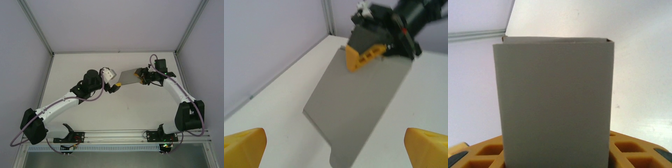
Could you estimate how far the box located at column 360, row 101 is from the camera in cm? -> 19 cm
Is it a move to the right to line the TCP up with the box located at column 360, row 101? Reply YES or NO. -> YES
